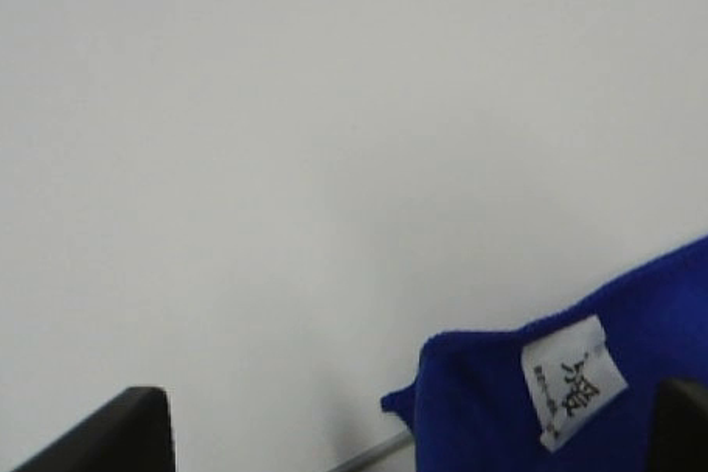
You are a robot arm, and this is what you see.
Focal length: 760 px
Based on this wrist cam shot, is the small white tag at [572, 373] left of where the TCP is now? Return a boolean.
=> False
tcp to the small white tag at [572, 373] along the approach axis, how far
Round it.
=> 8 cm.
